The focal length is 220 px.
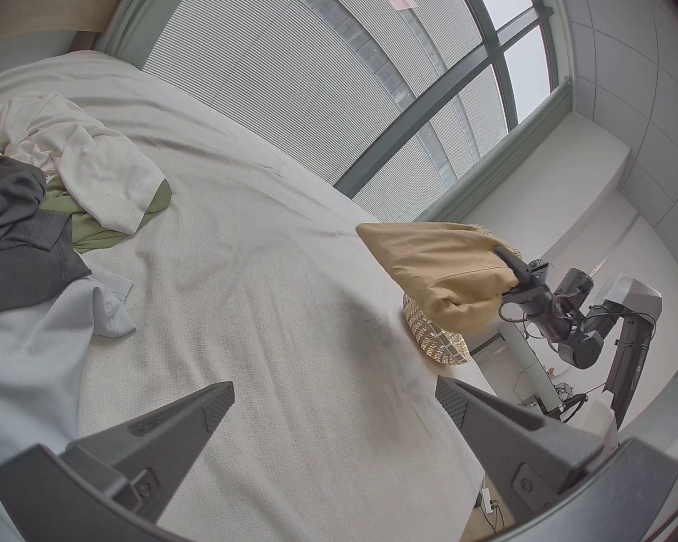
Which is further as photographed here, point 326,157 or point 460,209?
point 460,209

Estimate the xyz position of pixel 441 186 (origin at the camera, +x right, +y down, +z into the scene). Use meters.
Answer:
(0.870, -0.713, 1.669)

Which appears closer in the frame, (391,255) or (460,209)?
(391,255)

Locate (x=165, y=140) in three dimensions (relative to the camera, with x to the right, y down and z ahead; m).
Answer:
(-0.331, -0.255, 0.302)

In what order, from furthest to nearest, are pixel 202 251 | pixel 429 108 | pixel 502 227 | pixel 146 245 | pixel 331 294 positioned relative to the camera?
pixel 502 227 → pixel 429 108 → pixel 331 294 → pixel 202 251 → pixel 146 245

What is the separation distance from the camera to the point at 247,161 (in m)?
0.53

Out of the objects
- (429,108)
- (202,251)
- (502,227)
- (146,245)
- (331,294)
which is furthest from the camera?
(502,227)

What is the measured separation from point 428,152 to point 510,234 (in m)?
1.06

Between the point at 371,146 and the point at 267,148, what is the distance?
771 mm

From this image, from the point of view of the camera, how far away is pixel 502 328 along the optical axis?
1.80 metres

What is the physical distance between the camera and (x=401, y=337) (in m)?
0.49

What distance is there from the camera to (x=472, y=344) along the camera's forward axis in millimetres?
2066

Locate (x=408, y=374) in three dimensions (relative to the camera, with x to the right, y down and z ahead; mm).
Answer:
(141, 207, 399)

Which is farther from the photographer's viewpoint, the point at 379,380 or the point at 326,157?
the point at 326,157

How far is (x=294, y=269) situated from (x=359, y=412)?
243mm

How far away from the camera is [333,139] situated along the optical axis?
1194 millimetres

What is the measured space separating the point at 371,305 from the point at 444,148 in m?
1.52

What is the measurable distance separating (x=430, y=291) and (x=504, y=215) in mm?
2087

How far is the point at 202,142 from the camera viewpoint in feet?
1.36

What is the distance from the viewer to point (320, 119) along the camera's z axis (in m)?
1.07

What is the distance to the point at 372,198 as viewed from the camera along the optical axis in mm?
1531

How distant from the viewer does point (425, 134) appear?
127.0cm

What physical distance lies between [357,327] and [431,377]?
0.25m
